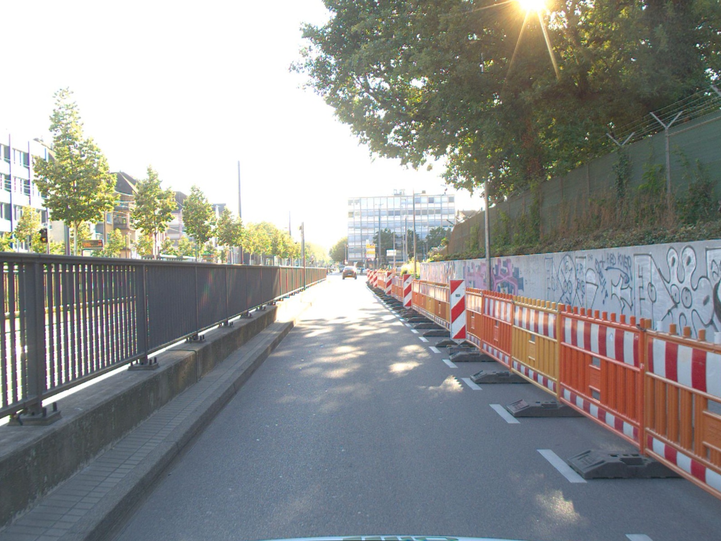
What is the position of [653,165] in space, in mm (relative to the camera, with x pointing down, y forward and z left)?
(-2082, 15146, -6103)

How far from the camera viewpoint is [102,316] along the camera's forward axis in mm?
5815

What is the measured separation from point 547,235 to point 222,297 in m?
14.6

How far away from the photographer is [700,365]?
4762 mm

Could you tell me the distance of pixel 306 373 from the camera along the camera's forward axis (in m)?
10.5

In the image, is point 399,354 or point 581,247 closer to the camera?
point 399,354

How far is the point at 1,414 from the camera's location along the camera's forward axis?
4025mm

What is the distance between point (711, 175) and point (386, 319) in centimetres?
1048

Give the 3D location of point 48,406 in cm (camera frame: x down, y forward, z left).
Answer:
(86, 486, 207)

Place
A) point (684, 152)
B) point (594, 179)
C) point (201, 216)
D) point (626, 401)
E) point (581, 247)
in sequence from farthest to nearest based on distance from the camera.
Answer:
point (201, 216), point (594, 179), point (581, 247), point (684, 152), point (626, 401)

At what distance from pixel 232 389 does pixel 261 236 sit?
6576cm

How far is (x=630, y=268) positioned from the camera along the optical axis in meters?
12.6

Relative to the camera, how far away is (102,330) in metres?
5.86

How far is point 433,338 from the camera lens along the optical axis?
51.1 ft

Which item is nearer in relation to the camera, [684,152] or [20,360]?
[20,360]

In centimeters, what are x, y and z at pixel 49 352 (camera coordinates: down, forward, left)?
(51, 478, 204)

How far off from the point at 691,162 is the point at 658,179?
4.77 feet

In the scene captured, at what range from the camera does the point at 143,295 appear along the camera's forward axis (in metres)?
7.03

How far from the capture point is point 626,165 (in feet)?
55.5

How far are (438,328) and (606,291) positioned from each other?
5.10 meters

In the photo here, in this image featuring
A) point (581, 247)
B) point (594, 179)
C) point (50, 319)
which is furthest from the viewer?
point (594, 179)

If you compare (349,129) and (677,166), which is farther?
(349,129)

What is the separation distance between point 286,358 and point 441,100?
31.9 ft
